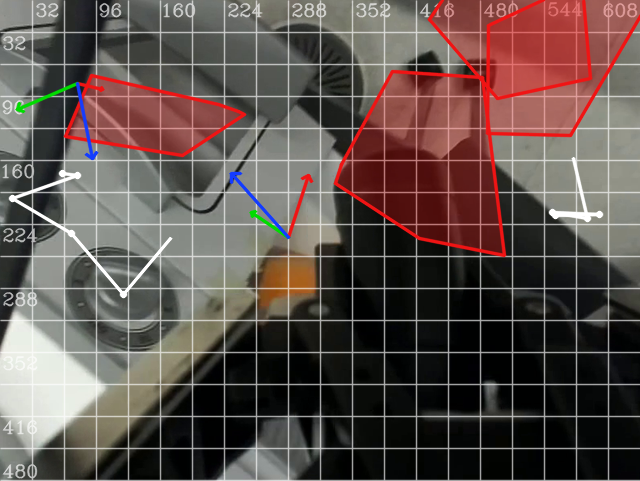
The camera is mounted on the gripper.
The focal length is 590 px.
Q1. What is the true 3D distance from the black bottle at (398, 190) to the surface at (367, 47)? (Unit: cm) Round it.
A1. approx 95 cm

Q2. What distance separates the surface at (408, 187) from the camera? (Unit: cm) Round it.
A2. Close to 15 cm.

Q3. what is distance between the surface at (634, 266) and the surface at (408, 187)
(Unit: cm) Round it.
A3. roughly 109 cm

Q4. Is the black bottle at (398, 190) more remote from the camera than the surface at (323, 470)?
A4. yes

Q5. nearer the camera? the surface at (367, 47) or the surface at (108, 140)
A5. The surface at (108, 140), by the look of it.

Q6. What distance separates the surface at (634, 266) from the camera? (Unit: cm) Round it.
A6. Close to 109 cm.

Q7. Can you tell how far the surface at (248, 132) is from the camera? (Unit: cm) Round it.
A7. It's roughly 48 cm from the lens.

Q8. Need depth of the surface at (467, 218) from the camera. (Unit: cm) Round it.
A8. 63 cm from the camera.

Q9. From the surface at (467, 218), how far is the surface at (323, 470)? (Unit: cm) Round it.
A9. Around 57 cm.

